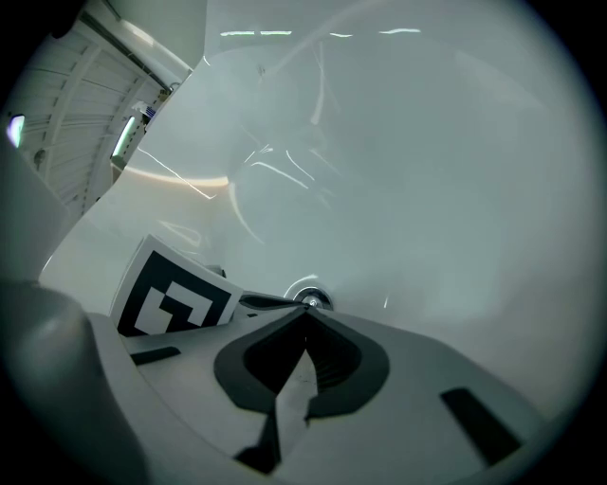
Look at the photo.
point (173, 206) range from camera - 0.465m.
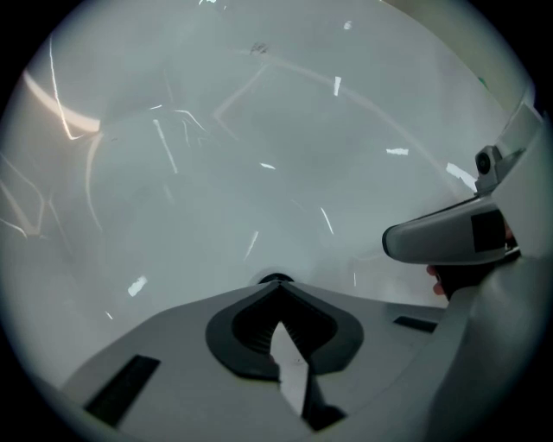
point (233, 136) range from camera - 0.203m.
